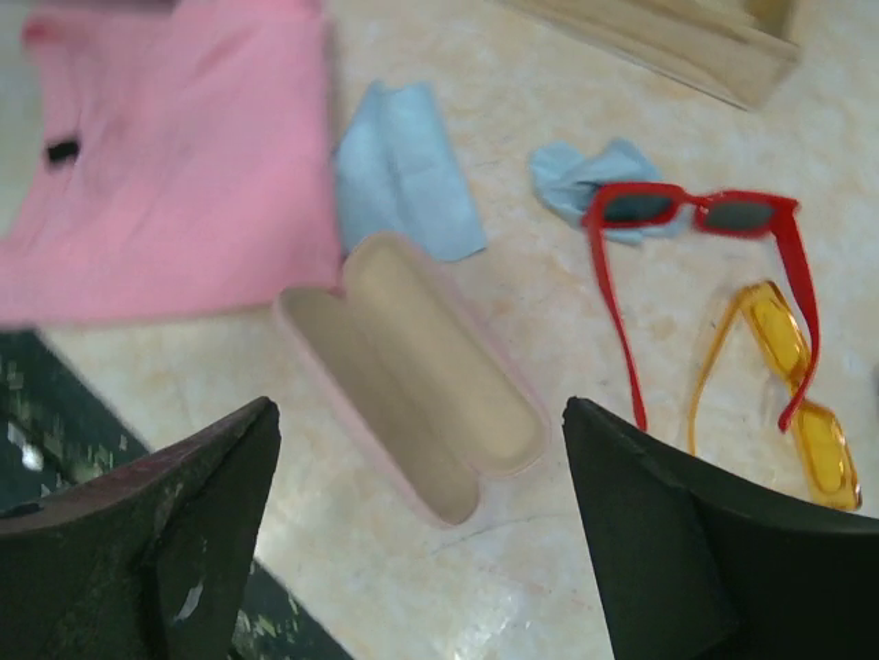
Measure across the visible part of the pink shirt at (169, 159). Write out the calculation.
Physical size ≈ 18.2 cm
Endpoints: (41, 166), (330, 152)
Size in the image = √((330 − 41)² + (166 − 152)²) = 289 px
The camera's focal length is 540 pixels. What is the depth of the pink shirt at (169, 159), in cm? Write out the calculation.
Distance = focal length × physical size / size in the image = 540 × 18.2 / 289 = 34.0 cm
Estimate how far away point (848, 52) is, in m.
0.464
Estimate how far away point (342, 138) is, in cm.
37.8
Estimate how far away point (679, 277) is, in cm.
37.7
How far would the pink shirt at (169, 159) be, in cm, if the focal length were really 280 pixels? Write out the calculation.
Distance = focal length × physical size / size in the image = 280 × 18.2 / 289 = 17.6 cm
